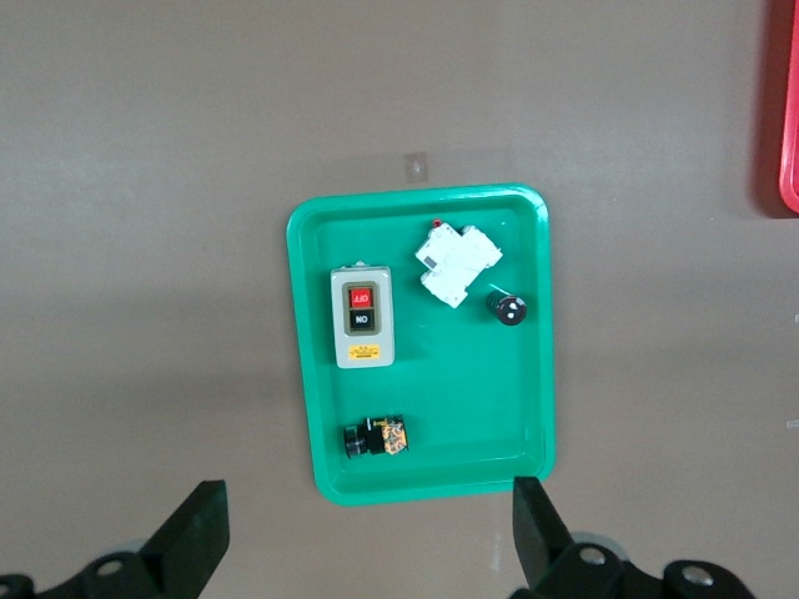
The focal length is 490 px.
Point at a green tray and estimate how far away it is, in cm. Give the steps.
Pixel: (470, 381)
Edge pixels: (414, 191), (439, 496)
Size in the image = √((439 − 414)² + (496 − 191)²) = 306 px
Real size ≈ 32.9 cm
Distance from the camera = focal length × real size ÷ size in the image = 490 × 32.9 ÷ 306 = 52.7 cm
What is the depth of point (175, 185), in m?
0.492
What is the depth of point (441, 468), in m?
0.547
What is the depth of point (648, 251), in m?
0.525
